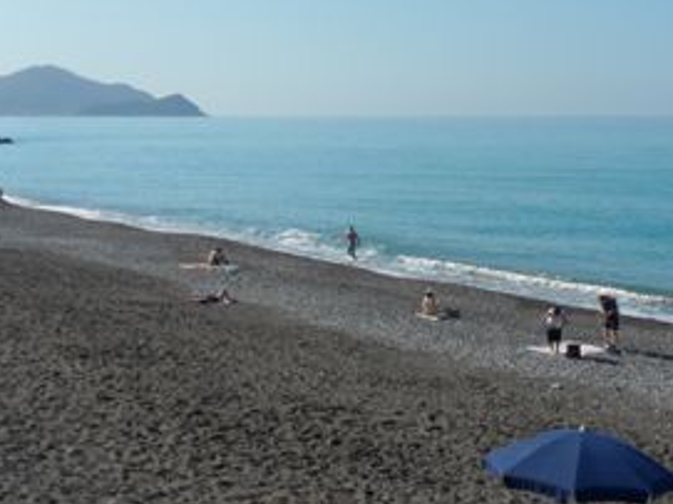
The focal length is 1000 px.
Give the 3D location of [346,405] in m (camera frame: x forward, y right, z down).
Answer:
(16.67, 0.20, 2.46)

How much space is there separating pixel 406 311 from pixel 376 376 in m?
10.1

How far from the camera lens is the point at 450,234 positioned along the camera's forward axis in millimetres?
52492

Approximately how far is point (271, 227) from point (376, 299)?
80.1 feet

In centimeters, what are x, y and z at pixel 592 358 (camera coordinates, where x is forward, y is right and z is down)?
(2362, 605, 252)

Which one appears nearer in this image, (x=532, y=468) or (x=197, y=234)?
(x=532, y=468)

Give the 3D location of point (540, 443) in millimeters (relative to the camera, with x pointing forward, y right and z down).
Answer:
(8933, 1802, 1672)

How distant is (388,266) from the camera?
41.2 m

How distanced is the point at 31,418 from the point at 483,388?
8697mm

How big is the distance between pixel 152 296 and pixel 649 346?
1343 centimetres

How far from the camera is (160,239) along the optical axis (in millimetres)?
46245

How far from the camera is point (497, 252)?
4578 centimetres

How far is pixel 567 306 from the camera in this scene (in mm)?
31888

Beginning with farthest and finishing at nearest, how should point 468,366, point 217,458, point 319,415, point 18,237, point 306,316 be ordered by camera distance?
point 18,237 → point 306,316 → point 468,366 → point 319,415 → point 217,458

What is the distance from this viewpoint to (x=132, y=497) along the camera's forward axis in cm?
1127

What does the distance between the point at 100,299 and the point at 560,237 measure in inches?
1163

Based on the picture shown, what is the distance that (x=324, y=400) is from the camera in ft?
55.4

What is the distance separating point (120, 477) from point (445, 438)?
5.14 meters

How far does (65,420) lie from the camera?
13.9 m

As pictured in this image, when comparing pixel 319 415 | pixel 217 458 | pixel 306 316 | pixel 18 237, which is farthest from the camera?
pixel 18 237

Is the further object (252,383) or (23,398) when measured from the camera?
(252,383)

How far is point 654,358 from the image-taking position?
24174 millimetres

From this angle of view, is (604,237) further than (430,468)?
Yes
